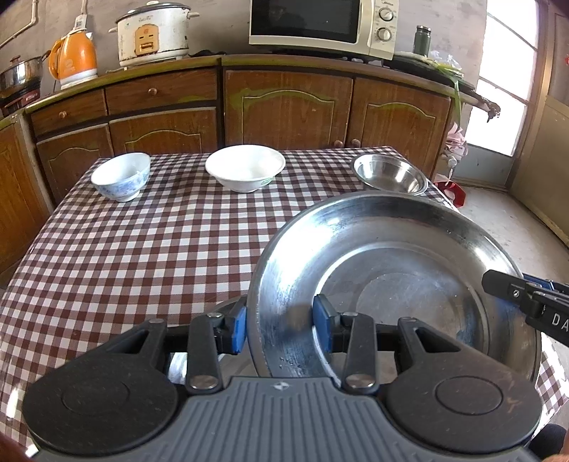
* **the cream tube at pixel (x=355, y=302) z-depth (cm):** not in frame
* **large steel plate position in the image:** (x=391, y=270)
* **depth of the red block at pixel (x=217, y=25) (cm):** no red block visible
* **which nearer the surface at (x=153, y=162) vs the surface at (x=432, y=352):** surface at (x=432, y=352)
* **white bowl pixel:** (x=245, y=169)
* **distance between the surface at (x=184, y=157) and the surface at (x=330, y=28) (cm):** 57.8
